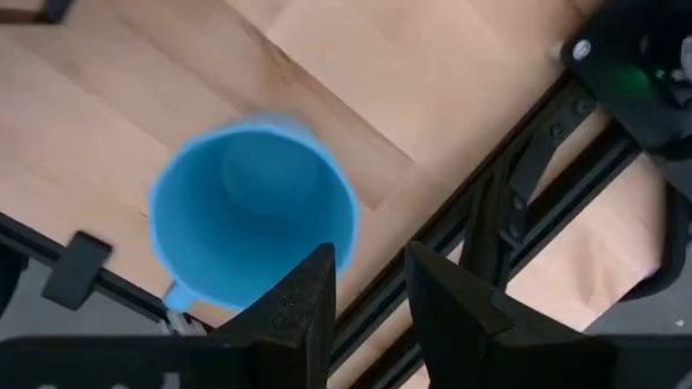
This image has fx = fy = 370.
Query: Give me the difference in range between the blue mug @ (251,218) and the spot at pixel (335,236), the first being farther.
Result: 4.8 centimetres
Query: Which is the far one, the spot at pixel (318,288) or the spot at pixel (92,122)?
Result: the spot at pixel (92,122)
Query: How far would I have to move to get from the blue mug @ (251,218) to the spot at pixel (438,123) in a straight line?
Result: 13.7 centimetres
Query: If I'm looking through this camera, how far away is the spot at pixel (606,147)?
Result: 24.9 centimetres
Query: How far is the spot at pixel (318,288) away from the spot at pixel (180,71)?
Result: 19.8 centimetres
Query: For this image, determine the depth of the spot at pixel (438,123).
Result: 24.5 centimetres
Query: Please compute the straight-line distance between the spot at pixel (606,147) and the spot at pixel (335,236).
Result: 19.3 centimetres
Query: I'm checking: the spot at pixel (523,109) further than 60 centimetres from the camera? Return a boolean.
Result: false
